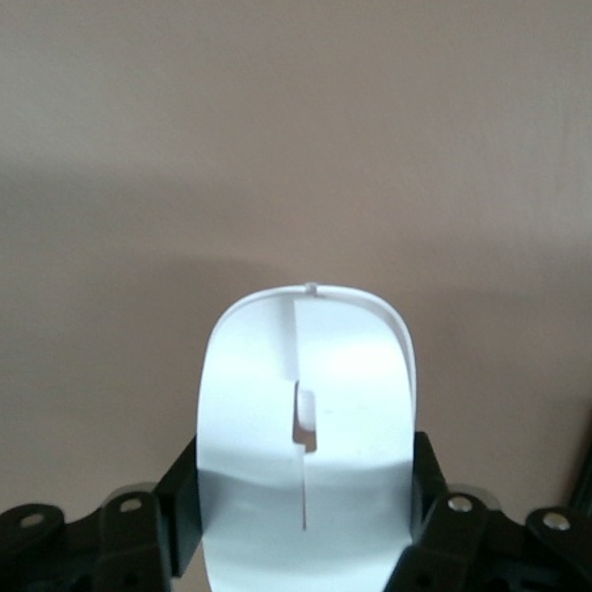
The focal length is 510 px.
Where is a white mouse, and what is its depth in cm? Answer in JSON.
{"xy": [307, 389], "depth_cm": 12.3}
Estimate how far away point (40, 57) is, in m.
0.203
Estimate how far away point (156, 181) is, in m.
0.213
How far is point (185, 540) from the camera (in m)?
0.125
